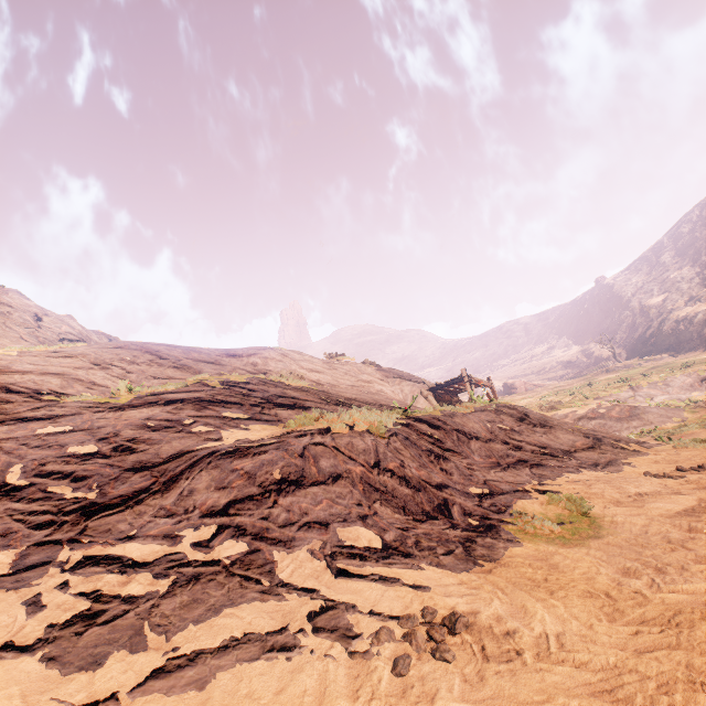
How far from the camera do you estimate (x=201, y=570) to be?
3129 mm

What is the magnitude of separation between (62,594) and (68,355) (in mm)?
10825

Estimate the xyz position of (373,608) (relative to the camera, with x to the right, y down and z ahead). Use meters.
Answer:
(0.16, 1.99, 2.75)

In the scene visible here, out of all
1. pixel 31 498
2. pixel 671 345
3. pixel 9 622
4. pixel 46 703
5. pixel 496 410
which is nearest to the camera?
pixel 46 703

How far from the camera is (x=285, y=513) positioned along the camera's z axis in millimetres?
4000

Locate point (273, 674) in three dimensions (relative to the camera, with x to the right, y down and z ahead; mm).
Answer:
(-480, 1929, 2117)

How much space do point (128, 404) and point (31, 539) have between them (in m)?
4.20

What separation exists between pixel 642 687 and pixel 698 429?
18.7 meters

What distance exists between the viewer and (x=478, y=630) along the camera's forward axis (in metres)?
2.53

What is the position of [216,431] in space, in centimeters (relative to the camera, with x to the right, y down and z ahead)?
(-250, 144, 646)

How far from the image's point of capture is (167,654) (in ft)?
7.45

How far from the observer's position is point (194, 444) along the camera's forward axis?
5.82m

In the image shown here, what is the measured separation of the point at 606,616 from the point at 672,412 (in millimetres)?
24711

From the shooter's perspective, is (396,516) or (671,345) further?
(671,345)

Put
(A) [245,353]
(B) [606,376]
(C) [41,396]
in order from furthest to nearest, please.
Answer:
(B) [606,376] > (A) [245,353] > (C) [41,396]

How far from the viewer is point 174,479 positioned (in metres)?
4.66

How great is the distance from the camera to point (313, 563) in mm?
3332

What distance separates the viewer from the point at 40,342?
24672mm

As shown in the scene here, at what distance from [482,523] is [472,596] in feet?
6.13

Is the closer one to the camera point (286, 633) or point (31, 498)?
point (286, 633)

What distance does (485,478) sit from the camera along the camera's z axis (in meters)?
6.13

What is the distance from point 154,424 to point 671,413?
26.4m
